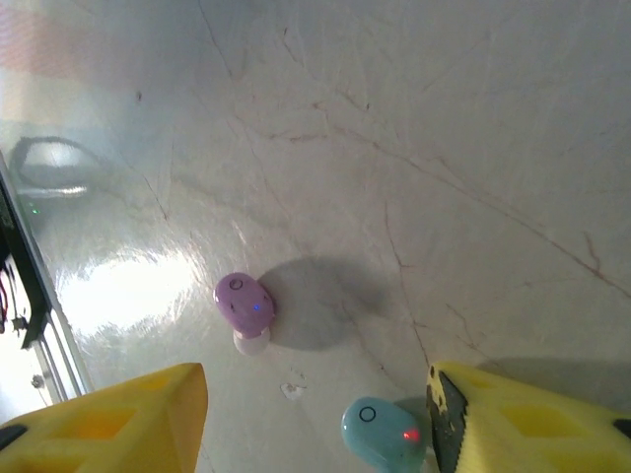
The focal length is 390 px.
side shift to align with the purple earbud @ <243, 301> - left by 0.9 inches
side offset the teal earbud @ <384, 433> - right by 0.6 inches
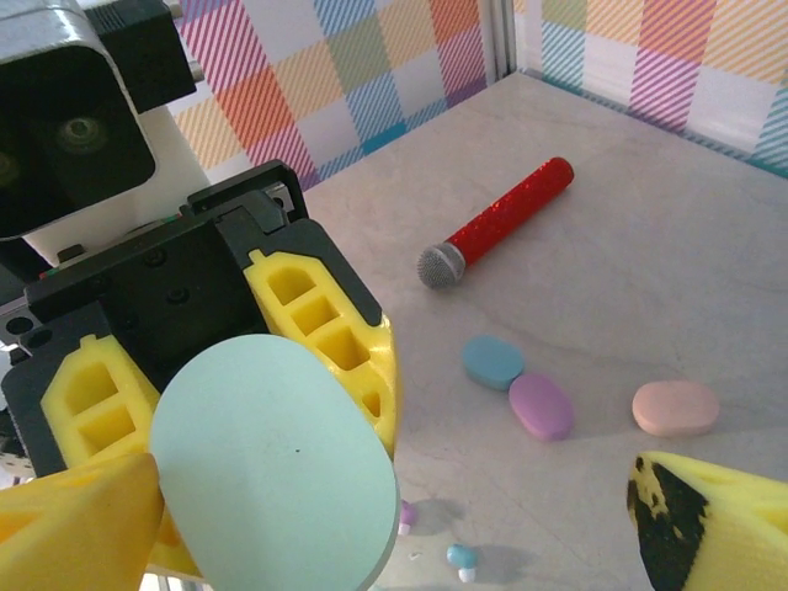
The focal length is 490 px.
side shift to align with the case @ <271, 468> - left by 0.9 inches
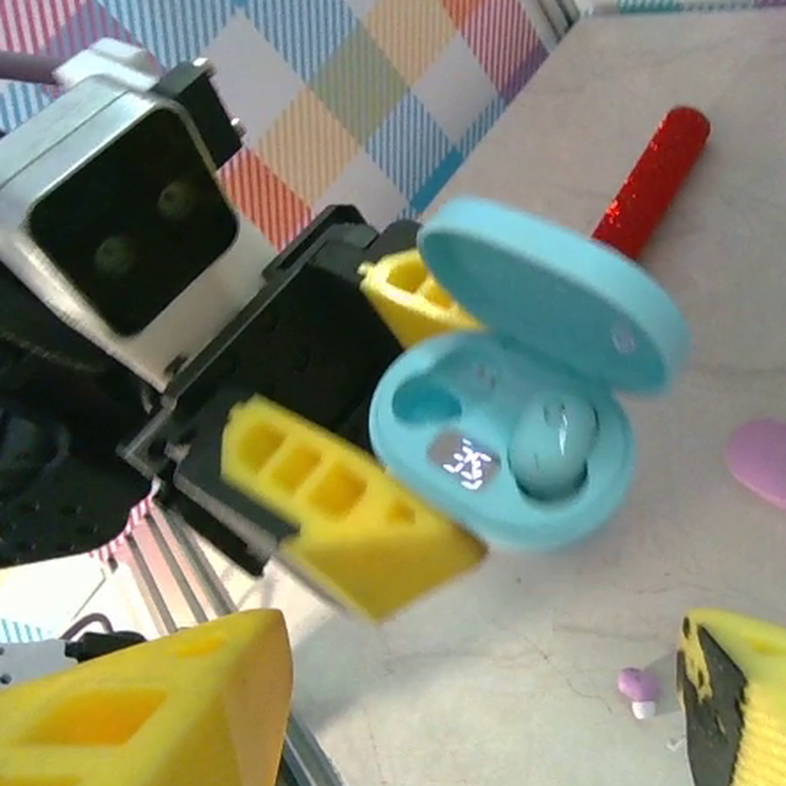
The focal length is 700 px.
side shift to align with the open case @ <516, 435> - right by 0.3 inches
